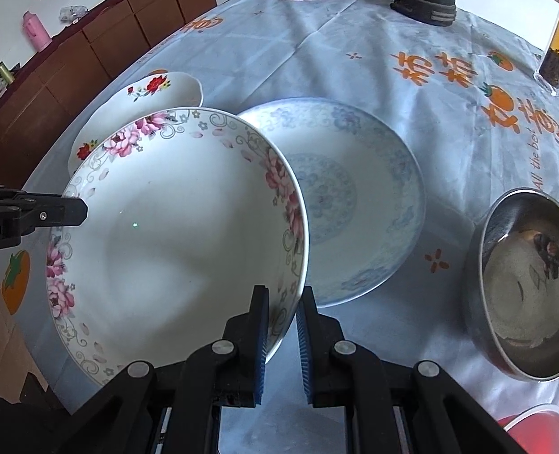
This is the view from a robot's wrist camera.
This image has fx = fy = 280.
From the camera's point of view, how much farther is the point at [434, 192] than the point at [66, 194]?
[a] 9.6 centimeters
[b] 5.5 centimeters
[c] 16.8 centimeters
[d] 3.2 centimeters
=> b
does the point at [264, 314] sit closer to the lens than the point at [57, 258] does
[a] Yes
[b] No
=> a
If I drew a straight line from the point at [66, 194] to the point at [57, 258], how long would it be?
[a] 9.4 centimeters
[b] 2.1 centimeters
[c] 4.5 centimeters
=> c
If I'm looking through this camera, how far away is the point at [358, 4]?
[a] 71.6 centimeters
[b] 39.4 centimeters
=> b
